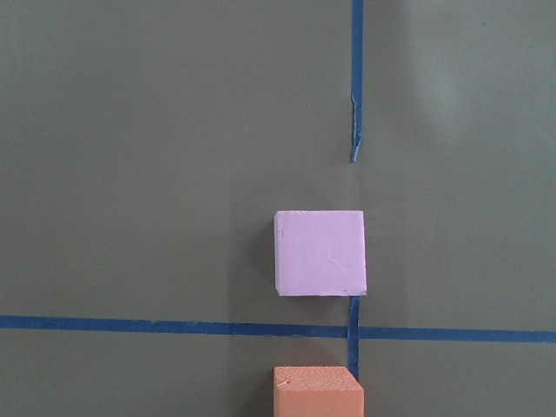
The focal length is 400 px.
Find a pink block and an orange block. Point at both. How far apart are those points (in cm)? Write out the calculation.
Pink block: at (319, 245), depth ≈ 28.4 cm
Orange block: at (307, 391), depth ≈ 27.0 cm
Offset across the image ≈ 9.7 cm
Depth offset = 28.4 - 27.0 = 1.4 cm
Total distance = sqrt(offset across the image^2 + depth offset^2) = sqrt(9.7^2 + 1.4^2) = 9.8 cm
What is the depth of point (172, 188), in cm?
34.1
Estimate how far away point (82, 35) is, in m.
0.35
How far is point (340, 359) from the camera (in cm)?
33.5
